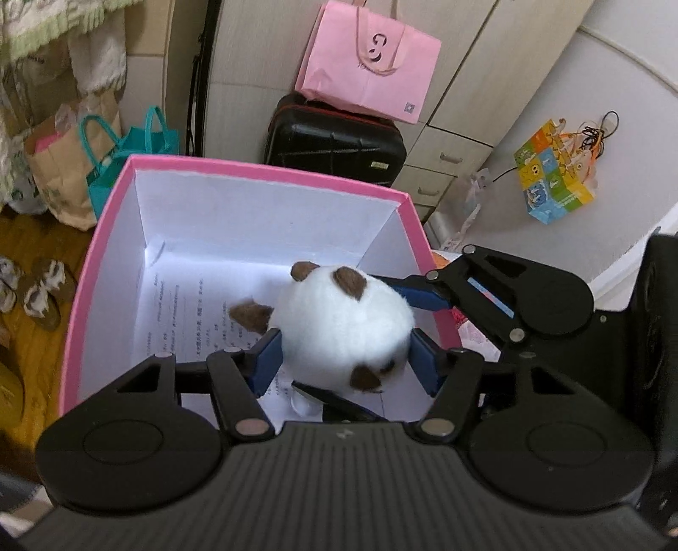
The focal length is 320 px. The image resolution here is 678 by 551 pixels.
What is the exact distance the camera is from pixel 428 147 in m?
1.067

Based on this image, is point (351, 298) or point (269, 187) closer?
point (351, 298)

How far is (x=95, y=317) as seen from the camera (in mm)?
126

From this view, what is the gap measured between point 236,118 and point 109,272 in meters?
0.841

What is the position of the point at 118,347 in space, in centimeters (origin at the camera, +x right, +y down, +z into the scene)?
(-14.3, 5.5, 16.0)

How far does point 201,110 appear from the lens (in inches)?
32.03

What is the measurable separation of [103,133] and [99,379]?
868 mm

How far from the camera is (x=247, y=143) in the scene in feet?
3.041

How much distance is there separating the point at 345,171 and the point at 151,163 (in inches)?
26.09

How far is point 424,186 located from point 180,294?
3.807ft

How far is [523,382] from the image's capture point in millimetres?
75

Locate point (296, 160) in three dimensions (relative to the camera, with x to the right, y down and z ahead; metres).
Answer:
(-0.115, -0.253, 0.756)

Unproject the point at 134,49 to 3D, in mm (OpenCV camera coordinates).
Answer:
(-636, -647, 640)

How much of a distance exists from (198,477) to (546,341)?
0.474ft

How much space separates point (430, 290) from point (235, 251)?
0.166m

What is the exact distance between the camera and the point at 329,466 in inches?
1.85

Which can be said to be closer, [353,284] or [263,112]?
[353,284]

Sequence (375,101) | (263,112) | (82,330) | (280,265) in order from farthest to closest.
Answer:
(263,112) → (375,101) → (280,265) → (82,330)

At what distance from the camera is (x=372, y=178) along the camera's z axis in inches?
32.67

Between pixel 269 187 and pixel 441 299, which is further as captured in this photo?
pixel 269 187

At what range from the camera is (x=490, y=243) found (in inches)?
44.84

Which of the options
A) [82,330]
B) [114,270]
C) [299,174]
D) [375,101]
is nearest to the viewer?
[82,330]

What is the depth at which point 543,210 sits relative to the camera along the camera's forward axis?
78.6 centimetres
